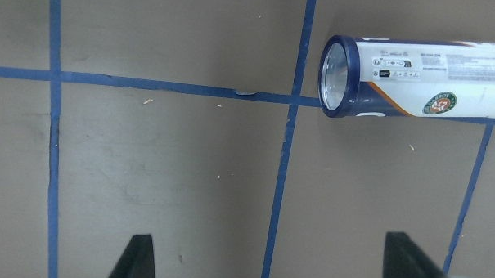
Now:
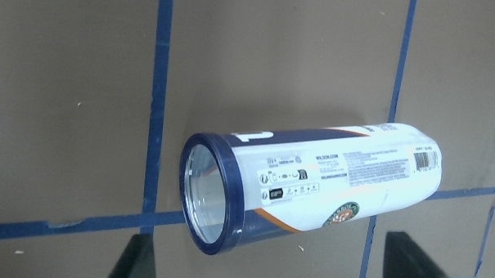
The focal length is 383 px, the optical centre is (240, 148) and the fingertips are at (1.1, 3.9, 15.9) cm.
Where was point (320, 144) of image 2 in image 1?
[427, 46]
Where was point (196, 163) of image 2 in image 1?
[332, 60]
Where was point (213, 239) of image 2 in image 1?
[335, 106]
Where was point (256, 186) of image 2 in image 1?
[370, 67]
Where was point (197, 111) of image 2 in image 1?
[337, 26]
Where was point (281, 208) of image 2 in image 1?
[388, 84]
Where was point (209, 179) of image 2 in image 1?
[341, 77]
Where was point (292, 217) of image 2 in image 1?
[396, 93]
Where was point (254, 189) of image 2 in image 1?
[368, 68]
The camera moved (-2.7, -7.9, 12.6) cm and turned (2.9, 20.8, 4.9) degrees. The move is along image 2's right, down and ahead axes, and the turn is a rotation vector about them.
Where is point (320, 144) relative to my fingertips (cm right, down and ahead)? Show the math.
In image 1: (427, 46)
Lens distortion: small
Corrected for the turn = (427, 46) rotated by (-2.9, -20.8, -4.9) degrees = (267, 67)
Disparity in y = 67 - 144 = -77 px
Pixels from centre = 67 - 148 = -81 px
Depth = (focal length * move down - pixels from centre * move ahead) / disparity = (383 * (-7.9) - (-81) * 12.6) / (-77) = (-3025.7 - (-1020.6)) / (-77) = -2005.1 / (-77) = 26.0 cm
Right of the camera = (x - centre x) * depth / focal length = (320 - 240) * 26.0 / 383 = 5.4 cm
Down from the camera = (y - centre y) * depth / focal length = (144 - 148) * 26.0 / 383 = -0.3 cm
Offset = (right, down, depth) - fingertips = (5.4, -0.3, 26.0) - (1.1, 3.9, 15.9) = (4.3, -4.2, 10.1) cm
Between the fingers? no
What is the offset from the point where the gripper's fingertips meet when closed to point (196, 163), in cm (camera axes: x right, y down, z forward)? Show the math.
In image 1: (332, 60)
Lens distortion: small
Corrected for the turn = (332, 60) rotated by (-2.9, -20.8, -4.9) degrees = (184, 80)
Disparity in y = 80 - 163 = -83 px
Pixels from centre = 80 - 148 = -68 px
Depth = (focal length * move down - pixels from centre * move ahead) / disparity = (383 * (-7.9) - (-68) * 12.6) / (-83) = (-3025.7 - (-856.8)) / (-83) = -2168.9 / (-83) = 26.1 cm
Right of the camera = (x - centre x) * depth / focal length = (196 - 240) * 26.1 / 383 = -3.0 cm
Down from the camera = (y - centre y) * depth / focal length = (163 - 148) * 26.1 / 383 = 1.0 cm
Offset = (right, down, depth) - fingertips = (-3.0, 1.0, 26.1) - (1.1, 3.9, 15.9) = (-4.1, -2.9, 10.2) cm
Between the fingers? no
